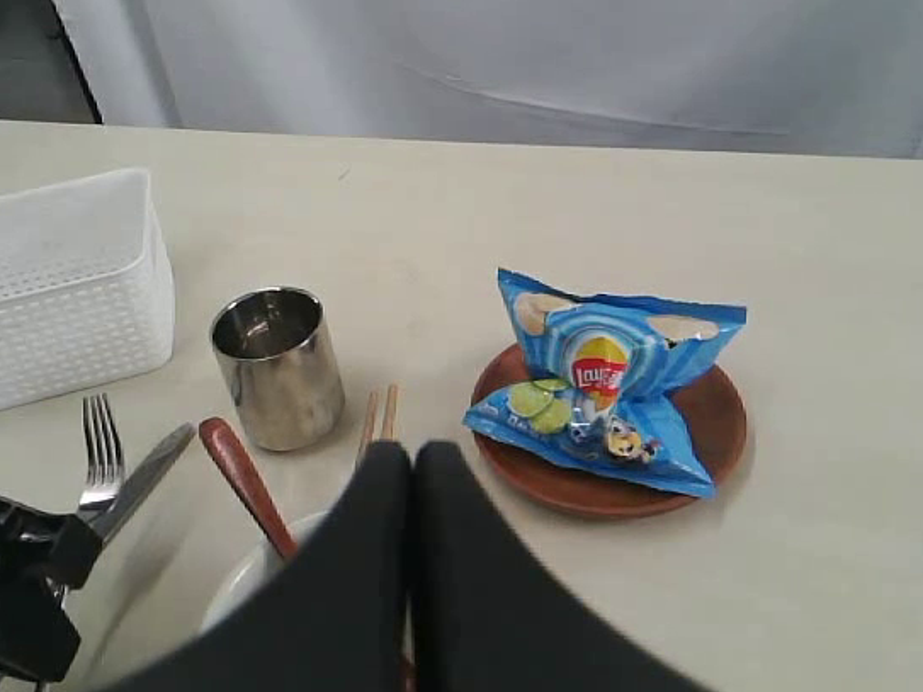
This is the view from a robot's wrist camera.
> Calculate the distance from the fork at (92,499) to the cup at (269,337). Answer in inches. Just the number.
5
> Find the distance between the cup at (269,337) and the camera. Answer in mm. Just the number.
522
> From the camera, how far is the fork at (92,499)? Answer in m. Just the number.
0.49
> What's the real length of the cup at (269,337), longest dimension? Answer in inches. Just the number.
4
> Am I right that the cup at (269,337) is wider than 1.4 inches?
Yes
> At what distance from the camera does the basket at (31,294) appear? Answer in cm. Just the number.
53
